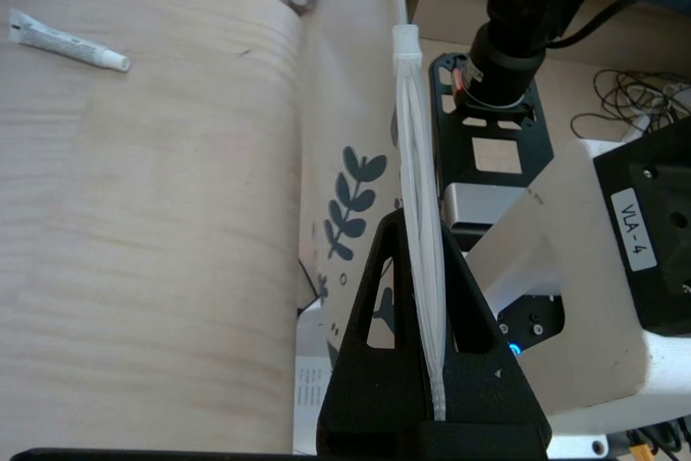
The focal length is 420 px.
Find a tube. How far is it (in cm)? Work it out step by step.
Position in the image: (67, 43)
Edges: (9, 23), (125, 71)
Size in the image = sqrt((125 - 9)**2 + (71 - 23)**2) = 126 px
Physical size ~ 8.8 cm
Depth = focal length * physical size / size in the image = 420 * 8.8 / 126 = 29.3 cm
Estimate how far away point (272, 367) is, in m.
0.218
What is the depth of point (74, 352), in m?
0.196
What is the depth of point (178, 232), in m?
0.232
